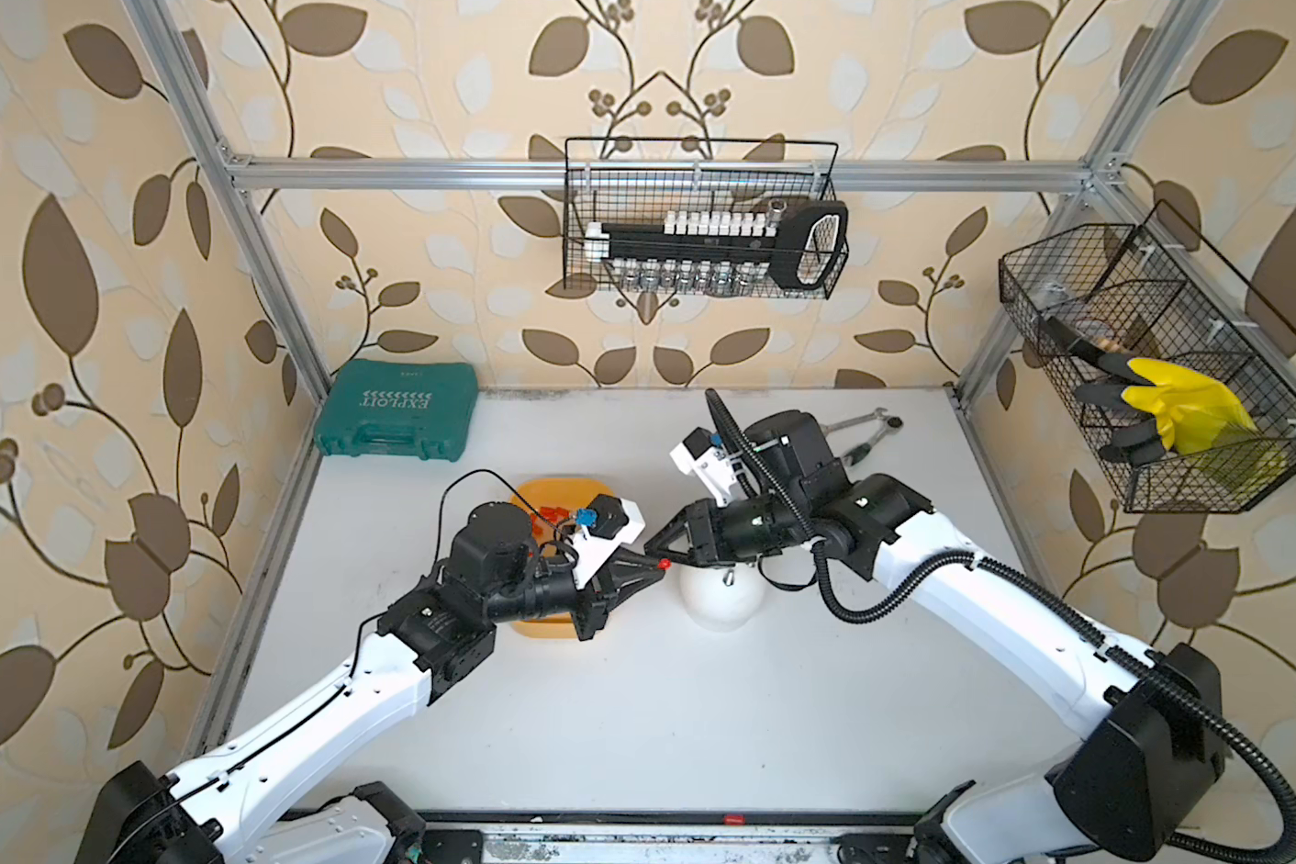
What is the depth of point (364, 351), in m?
1.209
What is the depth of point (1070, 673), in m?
0.444
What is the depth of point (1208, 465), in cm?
71.1
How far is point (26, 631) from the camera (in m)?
0.648
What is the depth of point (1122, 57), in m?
0.837
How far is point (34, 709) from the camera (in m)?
0.653
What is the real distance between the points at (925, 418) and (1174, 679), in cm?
83.5
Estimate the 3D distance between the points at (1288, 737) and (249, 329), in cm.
138.4
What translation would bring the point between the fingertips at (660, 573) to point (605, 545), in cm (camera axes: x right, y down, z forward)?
-5.8, -4.0, -8.9
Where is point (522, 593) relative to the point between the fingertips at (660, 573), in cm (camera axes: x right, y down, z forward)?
-13.4, 0.5, -8.3
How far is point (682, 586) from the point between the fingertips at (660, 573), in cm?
22.0
